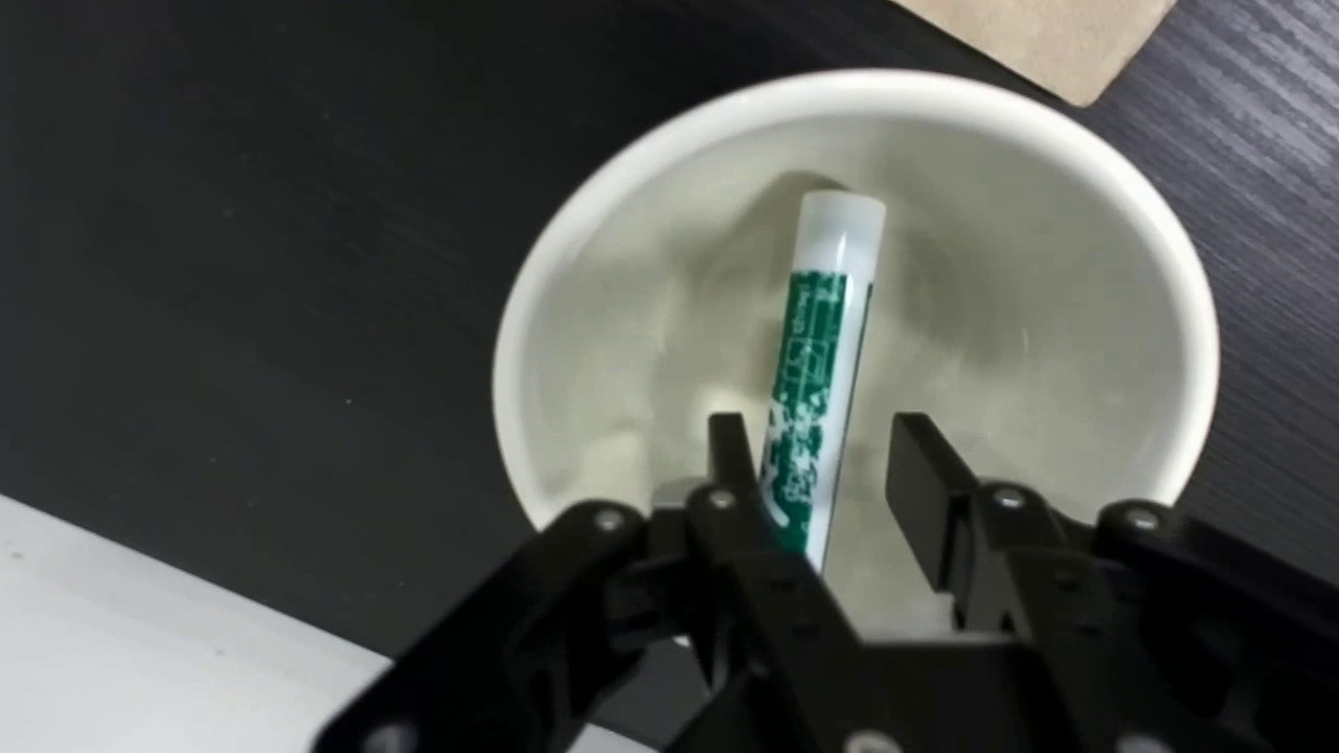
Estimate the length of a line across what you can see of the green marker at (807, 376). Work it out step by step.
True size ≈ 1.7 cm
Opposite edges: (776, 371), (853, 384)
Apparent size = √((853 − 776)² + (384 − 371)²) = 78 px
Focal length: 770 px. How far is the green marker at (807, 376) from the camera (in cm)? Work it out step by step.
Depth = focal length × true size ÷ apparent size = 770 × 1.7 ÷ 78 = 16.8 cm
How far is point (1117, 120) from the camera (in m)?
0.170
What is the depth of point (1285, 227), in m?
0.181
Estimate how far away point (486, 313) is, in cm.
20.5
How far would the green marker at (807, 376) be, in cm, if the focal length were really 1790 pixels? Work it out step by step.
Depth = focal length × true size ÷ apparent size = 1790 × 1.7 ÷ 78 = 39.0 cm
